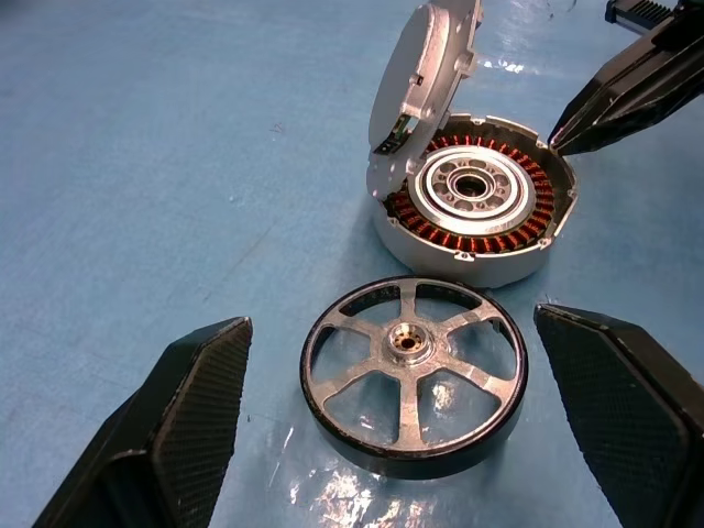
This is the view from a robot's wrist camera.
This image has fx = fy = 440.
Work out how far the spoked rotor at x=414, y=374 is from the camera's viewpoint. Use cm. 14.5 cm
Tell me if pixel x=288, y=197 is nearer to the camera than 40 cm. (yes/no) yes
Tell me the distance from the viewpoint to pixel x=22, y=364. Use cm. 18.0 cm
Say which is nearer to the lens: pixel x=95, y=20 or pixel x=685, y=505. pixel x=685, y=505
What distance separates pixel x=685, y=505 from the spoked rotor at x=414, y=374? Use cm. 8.9 cm
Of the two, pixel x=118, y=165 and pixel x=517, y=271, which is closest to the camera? pixel x=517, y=271
